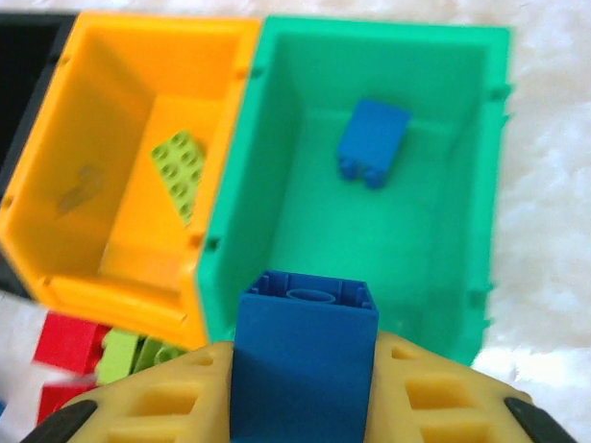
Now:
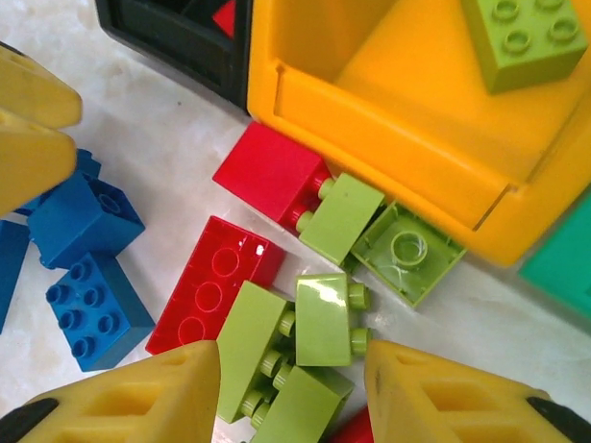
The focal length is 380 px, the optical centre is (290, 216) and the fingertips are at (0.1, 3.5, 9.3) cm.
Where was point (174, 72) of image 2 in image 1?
out of view
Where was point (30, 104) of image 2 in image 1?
out of view
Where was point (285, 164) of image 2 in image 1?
[75, 335]
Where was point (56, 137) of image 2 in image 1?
out of view
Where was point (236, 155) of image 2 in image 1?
[44, 338]
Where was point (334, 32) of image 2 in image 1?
[83, 232]
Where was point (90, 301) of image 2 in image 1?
out of view
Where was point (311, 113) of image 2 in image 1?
[78, 301]
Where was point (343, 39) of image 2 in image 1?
[97, 226]
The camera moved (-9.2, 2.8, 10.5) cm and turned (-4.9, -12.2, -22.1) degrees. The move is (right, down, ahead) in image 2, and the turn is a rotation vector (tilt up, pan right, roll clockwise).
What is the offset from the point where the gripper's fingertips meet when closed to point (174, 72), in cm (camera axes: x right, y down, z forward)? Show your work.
In image 1: out of view, so can't triangulate
Depth by eye ≈ 23.1 cm
Right of the camera = (x − centre x) × depth ÷ focal length = (174 − 290) × 23.1 ÷ 380 = -7.1 cm
Down from the camera = (y − centre y) × depth ÷ focal length = (72 − 216) × 23.1 ÷ 380 = -8.8 cm
Offset = (right, down, depth) − fingertips = (-7.1, -8.8, 23.1) − (0.1, 3.5, 9.3) = (-7.2, -12.3, 13.8) cm
Is that point where the fingertips would close? no
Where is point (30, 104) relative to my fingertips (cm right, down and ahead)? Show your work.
In image 1: out of view, so can't triangulate
Depth by eye ≈ 17.4 cm
Right of the camera ≈ -12.1 cm
Down from the camera ≈ -5.2 cm
Offset = (right, down, depth) − fingertips = (-12.1, -5.2, 17.4) − (0.1, 3.5, 9.3) = (-12.2, -8.7, 8.1) cm
Is that point where the fingertips would close? no
